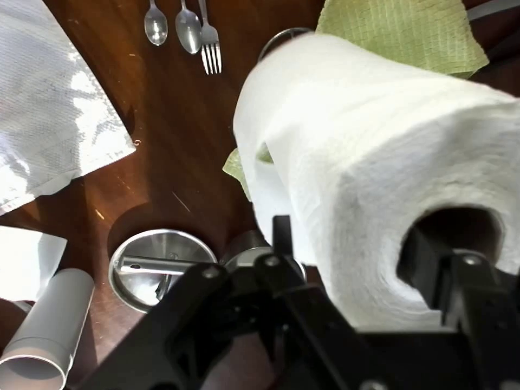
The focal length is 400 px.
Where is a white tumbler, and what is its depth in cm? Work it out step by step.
Pixel: (33, 364)
Opposite edges: (24, 320), (75, 351)
Span in pixels = sqrt((75 - 24)^2 + (351 - 320)^2) = 60 px
Physical span: about 8.7 cm
Depth = focal length * physical span / span in pixels = 400 * 8.7 / 60 = 58.0 cm
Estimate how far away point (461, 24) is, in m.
0.525
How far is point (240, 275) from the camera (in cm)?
12.5
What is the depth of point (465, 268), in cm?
12.1
